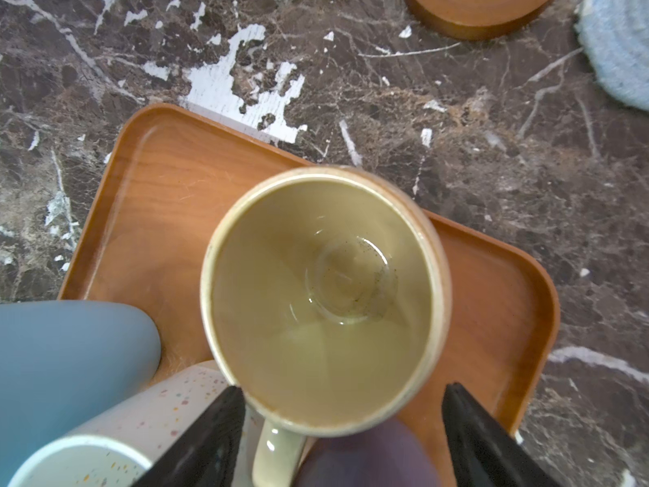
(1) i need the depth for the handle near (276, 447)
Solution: Looks like 107 mm.
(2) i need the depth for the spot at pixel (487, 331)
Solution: Looks like 159 mm.
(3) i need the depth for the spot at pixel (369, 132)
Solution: Looks like 183 mm.
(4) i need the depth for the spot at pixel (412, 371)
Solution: Looks like 87 mm.
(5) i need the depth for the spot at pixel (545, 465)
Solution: Looks like 154 mm.
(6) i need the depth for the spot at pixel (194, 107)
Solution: Looks like 212 mm.
